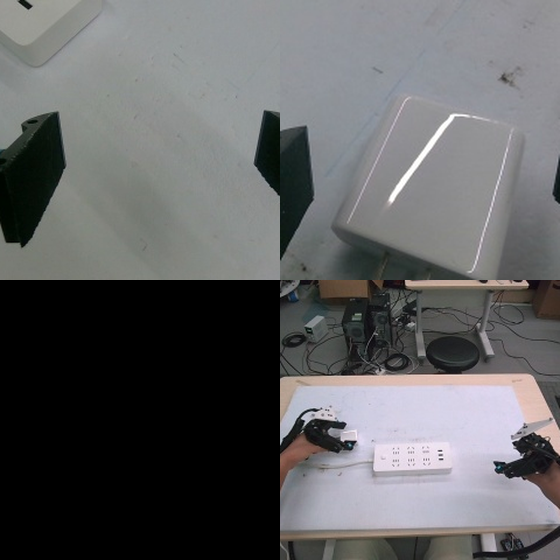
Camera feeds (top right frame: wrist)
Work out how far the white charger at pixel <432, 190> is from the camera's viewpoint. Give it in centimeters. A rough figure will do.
Roughly 9 centimeters
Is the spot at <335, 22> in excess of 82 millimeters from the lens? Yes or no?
Yes
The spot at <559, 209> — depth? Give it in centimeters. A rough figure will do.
Roughly 12 centimeters
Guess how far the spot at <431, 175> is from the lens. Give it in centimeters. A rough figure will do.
Roughly 9 centimeters
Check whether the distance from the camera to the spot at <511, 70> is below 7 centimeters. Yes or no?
No
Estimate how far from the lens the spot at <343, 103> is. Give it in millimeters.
Roughly 138 millimeters
